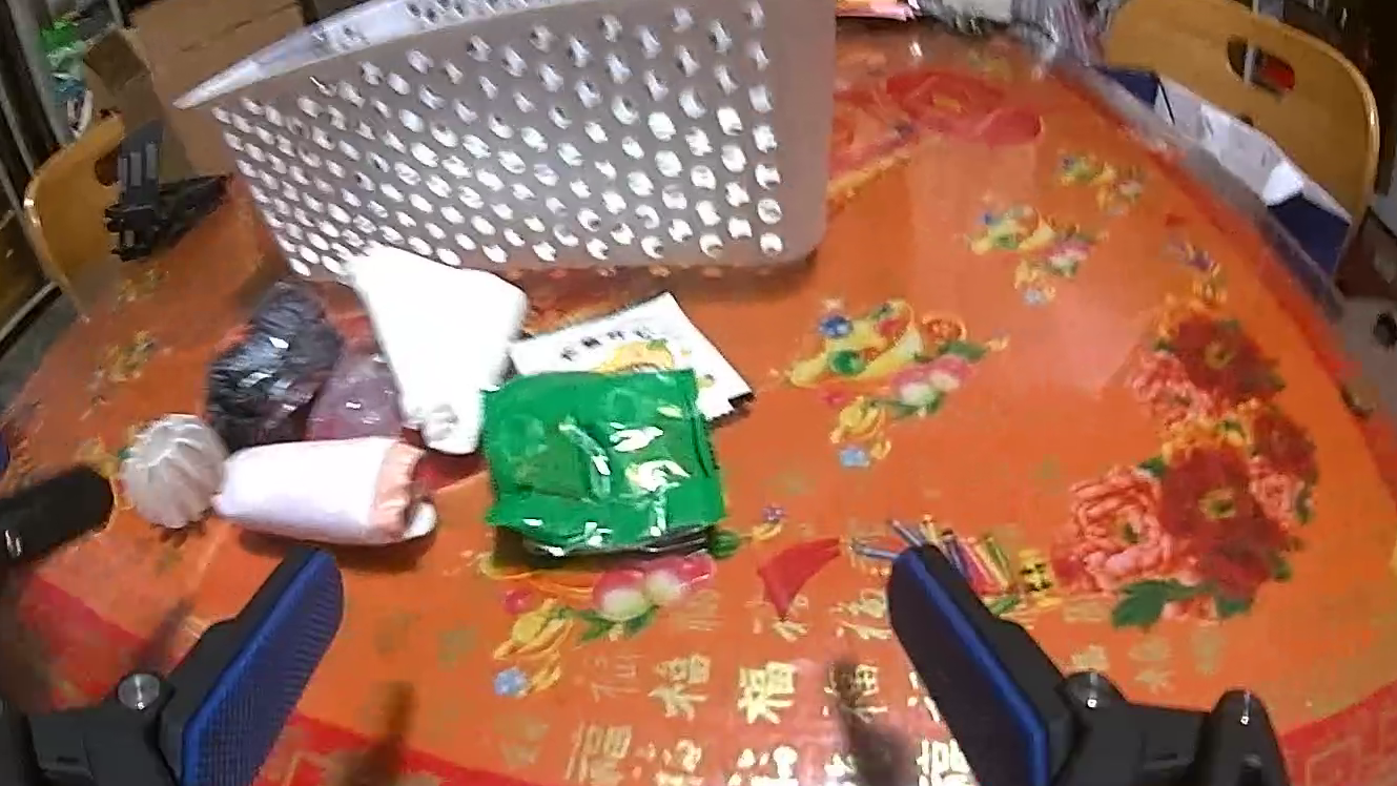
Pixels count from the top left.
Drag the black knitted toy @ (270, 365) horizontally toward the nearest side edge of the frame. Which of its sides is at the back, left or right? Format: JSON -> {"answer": "right"}
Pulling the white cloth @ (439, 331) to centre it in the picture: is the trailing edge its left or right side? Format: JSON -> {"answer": "left"}
